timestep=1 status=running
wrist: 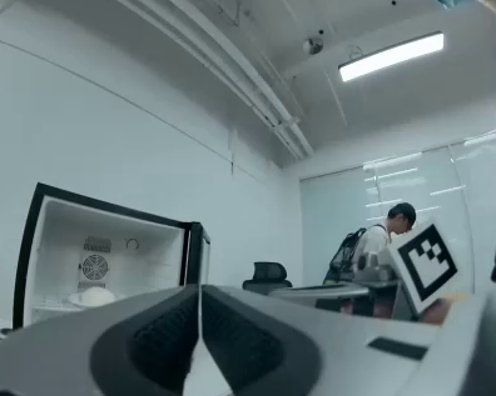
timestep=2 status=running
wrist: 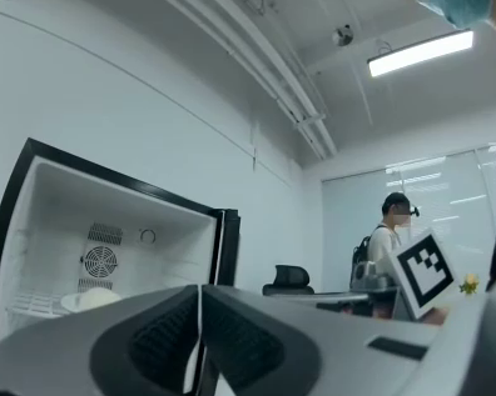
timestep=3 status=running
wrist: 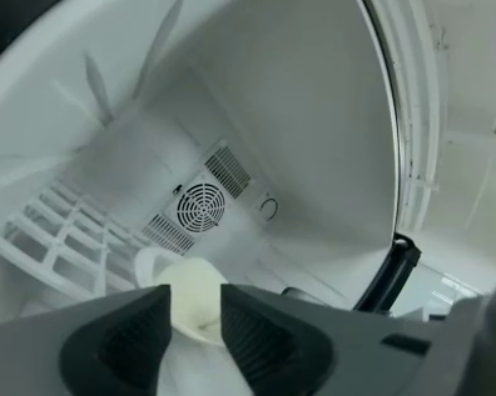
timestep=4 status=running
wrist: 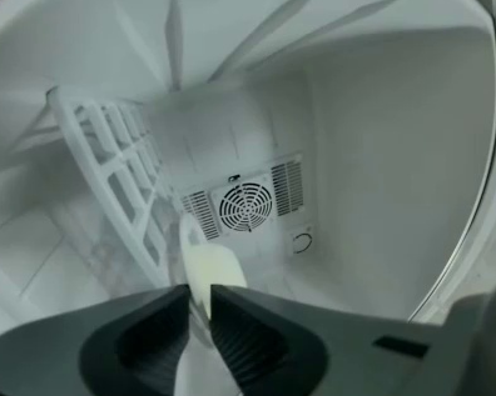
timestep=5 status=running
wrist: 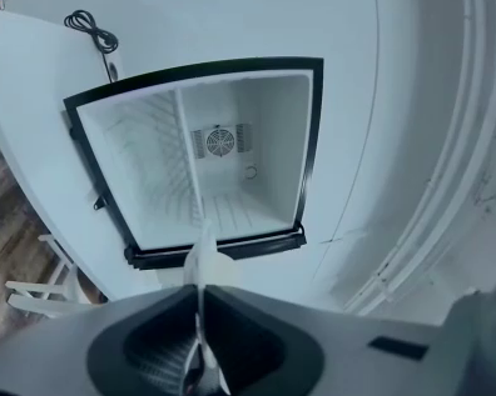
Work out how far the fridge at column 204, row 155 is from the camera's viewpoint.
1.8 feet.
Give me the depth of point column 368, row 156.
4.4 feet.
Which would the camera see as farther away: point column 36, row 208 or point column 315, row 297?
Point column 315, row 297.
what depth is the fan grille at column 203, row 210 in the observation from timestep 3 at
0.9 feet.
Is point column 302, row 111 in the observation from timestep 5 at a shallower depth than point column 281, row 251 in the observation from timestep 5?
Yes.
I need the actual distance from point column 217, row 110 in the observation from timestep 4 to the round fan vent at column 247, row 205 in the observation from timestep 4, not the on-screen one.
0.4 feet.
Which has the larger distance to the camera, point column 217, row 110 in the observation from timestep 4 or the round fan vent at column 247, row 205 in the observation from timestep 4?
The round fan vent at column 247, row 205 in the observation from timestep 4.
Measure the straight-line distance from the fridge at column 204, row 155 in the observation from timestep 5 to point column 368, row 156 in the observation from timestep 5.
4.4 feet.
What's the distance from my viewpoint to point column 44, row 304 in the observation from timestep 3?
0.4 feet.
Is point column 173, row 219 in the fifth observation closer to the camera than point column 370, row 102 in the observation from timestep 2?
Yes.
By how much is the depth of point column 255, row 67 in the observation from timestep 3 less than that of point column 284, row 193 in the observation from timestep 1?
9.6 feet.
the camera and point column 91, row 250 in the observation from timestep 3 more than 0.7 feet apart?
No.
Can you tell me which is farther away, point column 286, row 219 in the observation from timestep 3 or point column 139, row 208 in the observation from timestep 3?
Point column 286, row 219 in the observation from timestep 3.
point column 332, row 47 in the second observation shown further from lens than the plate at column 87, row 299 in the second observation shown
Yes.
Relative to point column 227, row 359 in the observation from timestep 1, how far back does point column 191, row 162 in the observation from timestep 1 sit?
4.7 feet.
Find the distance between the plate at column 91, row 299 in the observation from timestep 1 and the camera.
1.1 feet.
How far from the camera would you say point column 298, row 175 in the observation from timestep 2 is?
9.5 feet.
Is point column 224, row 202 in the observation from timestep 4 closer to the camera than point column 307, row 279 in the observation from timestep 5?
Yes.
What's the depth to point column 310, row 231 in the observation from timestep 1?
9.1 feet.
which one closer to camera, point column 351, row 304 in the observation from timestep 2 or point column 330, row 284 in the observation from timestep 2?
Point column 351, row 304 in the observation from timestep 2.
